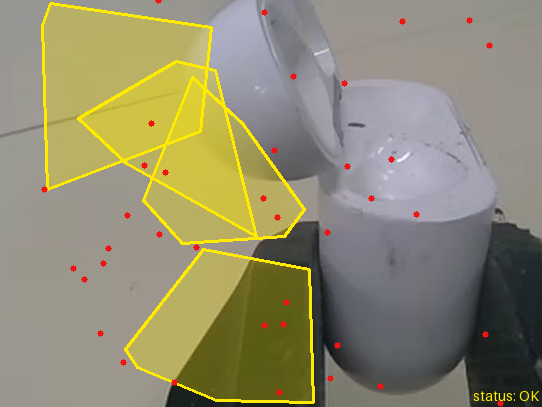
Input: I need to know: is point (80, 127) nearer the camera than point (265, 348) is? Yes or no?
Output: No
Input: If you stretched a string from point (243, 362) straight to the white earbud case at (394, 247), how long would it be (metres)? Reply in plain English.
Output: Somewhere around 0.020 meters.
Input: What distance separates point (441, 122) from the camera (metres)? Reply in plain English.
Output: Point (441, 122) sits about 0.084 meters away.
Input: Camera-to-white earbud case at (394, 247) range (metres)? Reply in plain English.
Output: 0.072 meters or so.
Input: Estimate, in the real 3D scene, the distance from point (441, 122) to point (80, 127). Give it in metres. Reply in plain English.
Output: Roughly 0.220 meters.
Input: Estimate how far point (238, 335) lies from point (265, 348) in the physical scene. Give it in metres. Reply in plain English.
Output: About 0.004 meters apart.
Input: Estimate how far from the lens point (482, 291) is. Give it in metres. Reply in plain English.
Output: About 0.079 meters.
